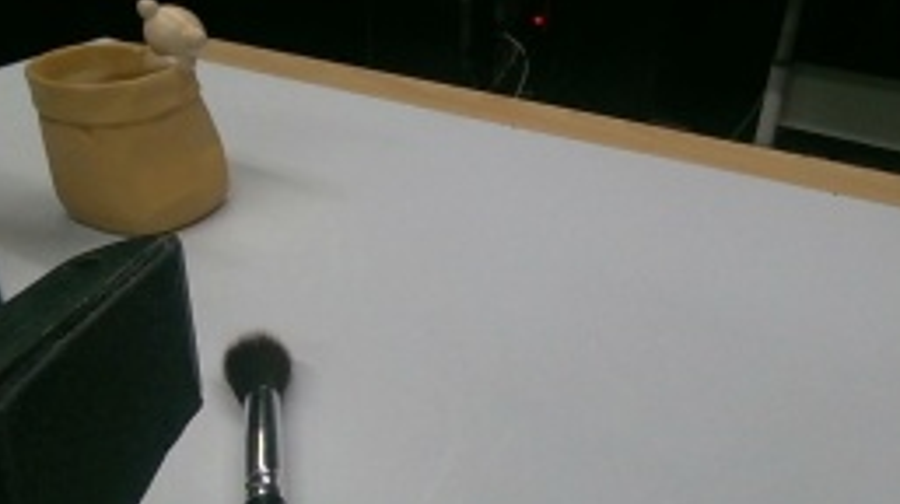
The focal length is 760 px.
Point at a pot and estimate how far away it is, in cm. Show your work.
Position in the image: (127, 138)
Edge pixels: (46, 143), (205, 102)
Apparent span = √((205 − 46)² + (143 − 102)²) = 164 px
True span ≈ 7.4 cm
Depth = focal length × true span ÷ apparent span = 760 × 7.4 ÷ 164 = 34.3 cm
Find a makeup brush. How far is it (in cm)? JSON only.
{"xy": [260, 467], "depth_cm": 23.2}
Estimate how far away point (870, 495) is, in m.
0.24
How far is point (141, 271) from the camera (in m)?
0.08
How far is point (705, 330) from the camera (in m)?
0.32
